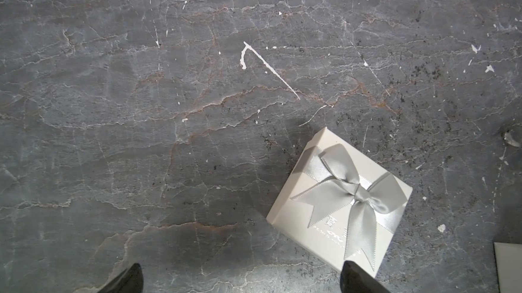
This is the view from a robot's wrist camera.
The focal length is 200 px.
Suppose you drive the end effector forward by 0.1 meters. Would you still come up short of the grey bow? (yes/no)
=> no
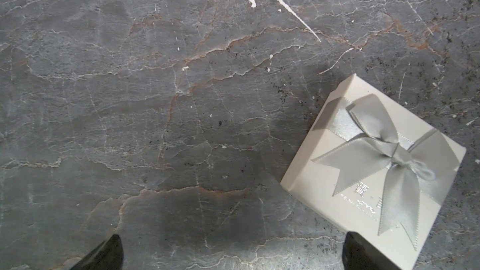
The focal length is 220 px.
Suppose you drive the end effector forward by 0.036 meters. Would you still come up short of the box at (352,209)? (yes/no)
=> no
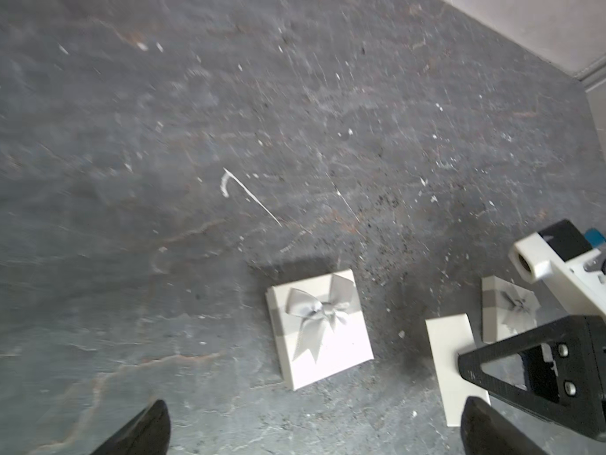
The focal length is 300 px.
Suppose you drive the end effector forward by 0.2 meters. Would you still come up short of the white box at (345,350)? (yes/no)
=> no
